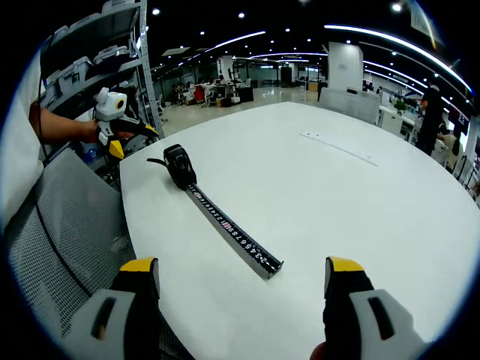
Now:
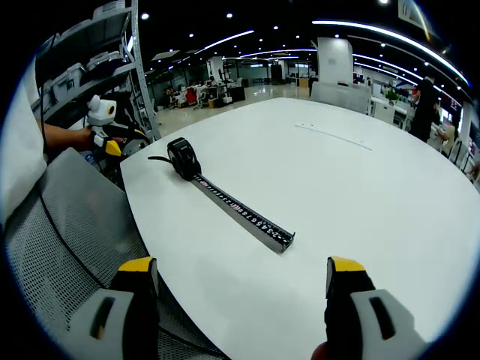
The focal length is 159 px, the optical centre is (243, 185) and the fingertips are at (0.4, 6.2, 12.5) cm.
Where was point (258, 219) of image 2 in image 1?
[248, 241]
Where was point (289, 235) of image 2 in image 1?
[278, 263]
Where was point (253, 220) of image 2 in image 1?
[242, 241]
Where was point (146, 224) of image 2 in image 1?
[138, 232]
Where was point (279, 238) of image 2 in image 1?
[267, 264]
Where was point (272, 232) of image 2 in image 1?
[261, 257]
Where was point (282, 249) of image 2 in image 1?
[268, 276]
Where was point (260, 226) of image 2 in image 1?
[249, 250]
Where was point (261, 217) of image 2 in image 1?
[251, 240]
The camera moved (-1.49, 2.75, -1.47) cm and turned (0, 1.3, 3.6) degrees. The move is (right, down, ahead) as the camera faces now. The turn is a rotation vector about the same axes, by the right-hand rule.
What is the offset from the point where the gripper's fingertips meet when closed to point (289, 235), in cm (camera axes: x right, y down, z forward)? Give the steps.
Same point in image 1: (278, 263)
Lens distortion: too large to triangulate
Depth by eye ≈ 19.2 cm
Right of the camera ≈ 6.0 cm
Down from the camera ≈ 6.5 cm
From the fingertips = (right, down, depth) - fingertips = (6.0, 6.5, 19.2) - (0.4, 6.2, 12.5) = (5.6, 0.3, 6.7) cm
Would the fingertips close on that exact spot? no
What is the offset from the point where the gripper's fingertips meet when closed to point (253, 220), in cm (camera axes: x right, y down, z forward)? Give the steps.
Same point in image 1: (242, 241)
Lens distortion: too large to triangulate
Depth by eye ≈ 22.3 cm
Right of the camera = (x - centre x) * depth / focal length = (253 - 243) * 22.3 / 159 = 1.4 cm
Down from the camera = (y - centre y) * depth / focal length = (220 - 185) * 22.3 / 159 = 4.9 cm
From the fingertips = (right, down, depth) - fingertips = (1.4, 4.9, 22.3) - (0.4, 6.2, 12.5) = (1.0, -1.3, 9.8) cm
Would the fingertips close on that exact spot? no
